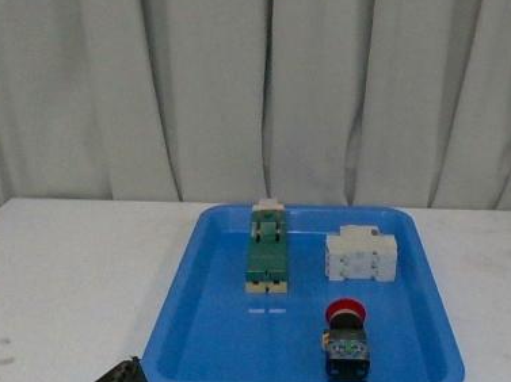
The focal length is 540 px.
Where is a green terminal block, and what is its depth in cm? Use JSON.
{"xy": [267, 277], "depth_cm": 55.7}
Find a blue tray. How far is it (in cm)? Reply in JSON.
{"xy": [224, 342], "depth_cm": 50.3}
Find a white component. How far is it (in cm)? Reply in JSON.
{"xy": [359, 253], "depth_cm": 57.9}
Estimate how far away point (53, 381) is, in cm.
45.7
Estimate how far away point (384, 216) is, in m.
0.674
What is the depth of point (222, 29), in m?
0.608
